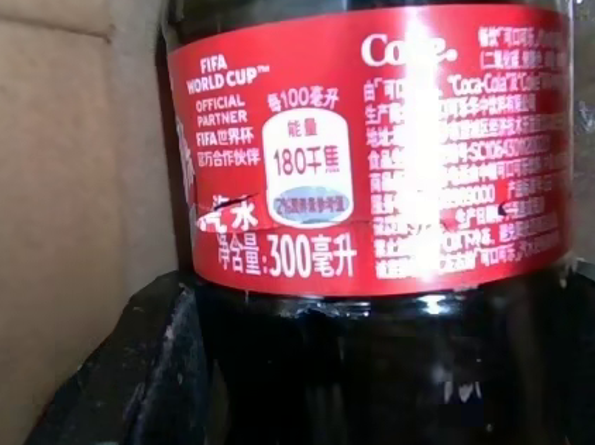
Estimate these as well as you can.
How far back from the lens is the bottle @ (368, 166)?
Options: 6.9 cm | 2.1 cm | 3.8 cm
6.9 cm
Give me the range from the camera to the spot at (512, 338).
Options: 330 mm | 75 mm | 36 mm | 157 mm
75 mm
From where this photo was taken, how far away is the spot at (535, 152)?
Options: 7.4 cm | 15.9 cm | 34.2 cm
7.4 cm
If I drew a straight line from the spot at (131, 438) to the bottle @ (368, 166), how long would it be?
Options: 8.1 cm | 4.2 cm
4.2 cm
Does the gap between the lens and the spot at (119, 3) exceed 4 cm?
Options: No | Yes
Yes
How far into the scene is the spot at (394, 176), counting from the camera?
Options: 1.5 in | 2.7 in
2.7 in
